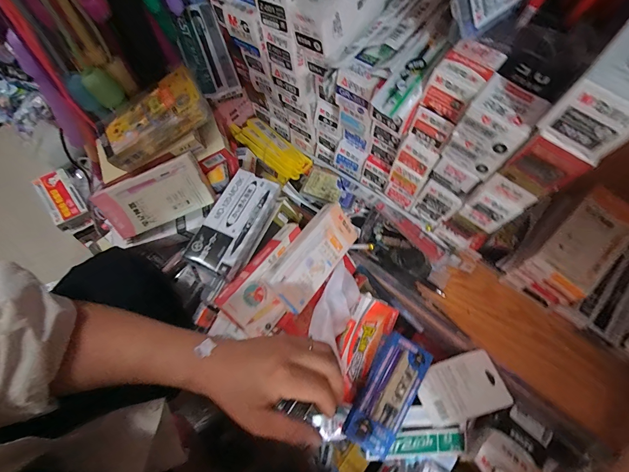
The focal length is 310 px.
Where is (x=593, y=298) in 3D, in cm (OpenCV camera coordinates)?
(38.7, 8.7, 43.0)

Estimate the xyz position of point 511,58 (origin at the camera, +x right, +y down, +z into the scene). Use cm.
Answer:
(18.0, -16.2, 28.3)

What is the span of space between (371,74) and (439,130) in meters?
0.095

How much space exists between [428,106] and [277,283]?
0.853ft

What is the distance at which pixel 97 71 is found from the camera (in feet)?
1.233

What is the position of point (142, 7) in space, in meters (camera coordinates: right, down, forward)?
(-0.207, -0.274, 0.366)

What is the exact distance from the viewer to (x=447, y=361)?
1.482ft

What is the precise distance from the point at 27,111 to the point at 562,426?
1.312m

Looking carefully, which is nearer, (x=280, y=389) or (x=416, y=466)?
(x=280, y=389)

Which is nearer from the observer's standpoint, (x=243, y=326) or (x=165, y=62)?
(x=243, y=326)

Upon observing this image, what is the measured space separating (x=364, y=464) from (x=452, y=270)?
0.456m

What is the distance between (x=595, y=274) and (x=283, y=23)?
1.546 feet

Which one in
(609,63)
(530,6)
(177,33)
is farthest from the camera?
(177,33)

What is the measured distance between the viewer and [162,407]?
0.365 metres

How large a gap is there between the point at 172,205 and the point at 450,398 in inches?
18.96

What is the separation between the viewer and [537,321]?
1.479 ft

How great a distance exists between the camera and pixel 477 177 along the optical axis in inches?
13.00

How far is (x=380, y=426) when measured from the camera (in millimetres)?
423

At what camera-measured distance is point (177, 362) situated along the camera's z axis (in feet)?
0.938

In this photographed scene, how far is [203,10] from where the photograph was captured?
0.480 metres

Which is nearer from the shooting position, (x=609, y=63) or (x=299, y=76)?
(x=609, y=63)

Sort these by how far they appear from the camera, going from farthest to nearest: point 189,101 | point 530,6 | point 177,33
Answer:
point 177,33 → point 189,101 → point 530,6

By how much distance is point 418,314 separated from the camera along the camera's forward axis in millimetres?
464
